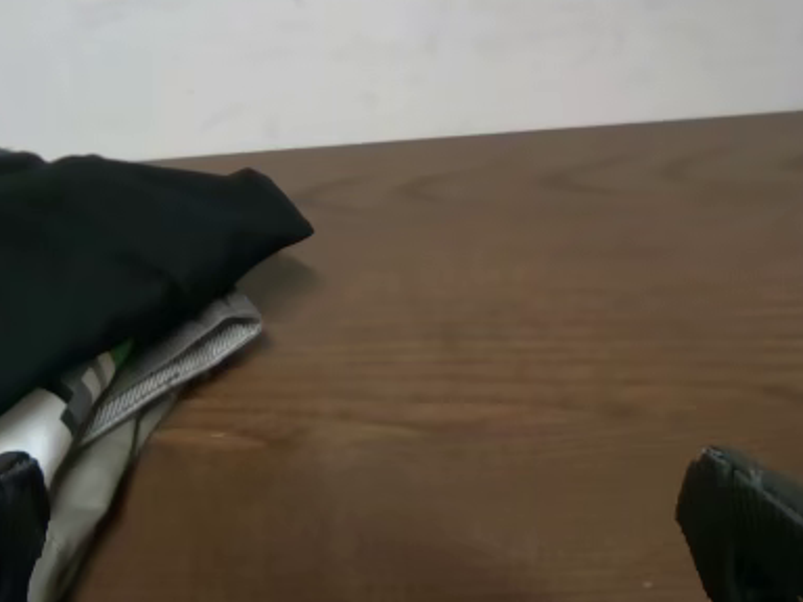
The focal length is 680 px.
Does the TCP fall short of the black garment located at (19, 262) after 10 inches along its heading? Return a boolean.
False
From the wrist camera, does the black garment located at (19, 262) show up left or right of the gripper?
Left.
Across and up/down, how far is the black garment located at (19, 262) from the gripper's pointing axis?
Left 5.8 inches; down 2.4 inches.
